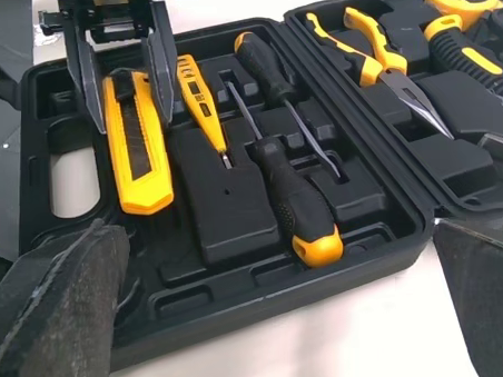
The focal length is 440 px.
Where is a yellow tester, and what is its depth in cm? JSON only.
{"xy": [137, 148], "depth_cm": 22.6}
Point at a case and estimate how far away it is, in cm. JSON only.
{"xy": [214, 268], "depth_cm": 21.1}
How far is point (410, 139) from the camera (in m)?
0.262
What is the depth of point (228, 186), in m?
0.236
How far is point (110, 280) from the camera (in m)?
0.088
